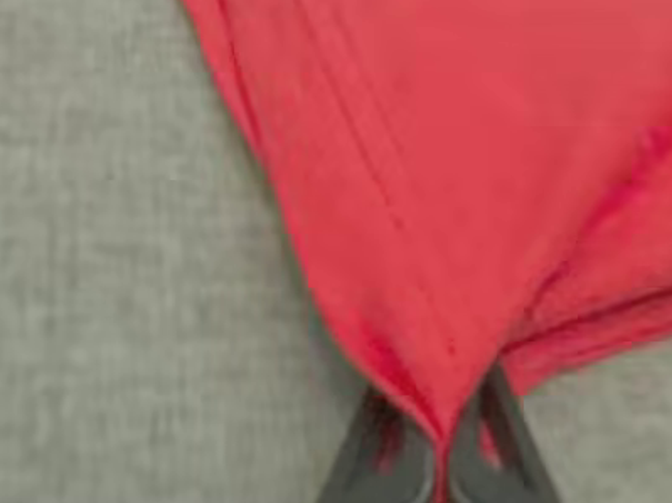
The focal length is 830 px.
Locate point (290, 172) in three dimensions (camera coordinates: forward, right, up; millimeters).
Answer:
(114, -6, 11)

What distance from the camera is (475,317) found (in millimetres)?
95

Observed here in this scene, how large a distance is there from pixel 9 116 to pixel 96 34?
0.03 metres

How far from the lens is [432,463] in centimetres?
8.0

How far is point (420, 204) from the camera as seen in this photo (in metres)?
0.11

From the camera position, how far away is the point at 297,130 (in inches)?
4.63

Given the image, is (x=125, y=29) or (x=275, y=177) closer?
(x=275, y=177)

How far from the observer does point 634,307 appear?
0.11 m

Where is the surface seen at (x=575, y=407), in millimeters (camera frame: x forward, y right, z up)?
(102, 31, -20)

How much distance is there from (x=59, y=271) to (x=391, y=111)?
0.161 feet

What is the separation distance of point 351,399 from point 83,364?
3.1cm

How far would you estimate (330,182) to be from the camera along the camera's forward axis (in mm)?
110

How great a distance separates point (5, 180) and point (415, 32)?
63 millimetres

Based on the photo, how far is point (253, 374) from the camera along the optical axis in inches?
3.84

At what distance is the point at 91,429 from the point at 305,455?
2.3cm

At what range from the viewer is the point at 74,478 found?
0.281ft

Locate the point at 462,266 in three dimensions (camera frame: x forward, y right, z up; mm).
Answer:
(100, 16, -2)

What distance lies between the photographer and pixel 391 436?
8.6 cm

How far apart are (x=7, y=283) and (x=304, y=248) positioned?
0.117 ft
